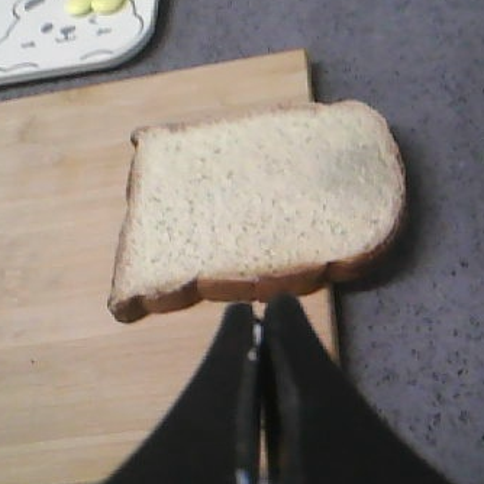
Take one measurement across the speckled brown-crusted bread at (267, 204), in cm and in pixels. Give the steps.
Physical size: about 13.6 cm
Edge pixels: (123, 226), (403, 185)
Apparent size = sqrt((403 - 123)^2 + (226 - 185)^2) = 283 px
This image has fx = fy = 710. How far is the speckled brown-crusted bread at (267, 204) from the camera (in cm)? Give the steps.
Distance = focal length * physical size / apparent size = 710 * 13.6 / 283 = 34.1 cm
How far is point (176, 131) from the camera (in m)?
0.38
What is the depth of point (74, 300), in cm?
34.9
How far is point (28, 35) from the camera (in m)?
0.52
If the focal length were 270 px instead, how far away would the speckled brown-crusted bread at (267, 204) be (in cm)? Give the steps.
Distance = focal length * physical size / apparent size = 270 * 13.6 / 283 = 13.0 cm
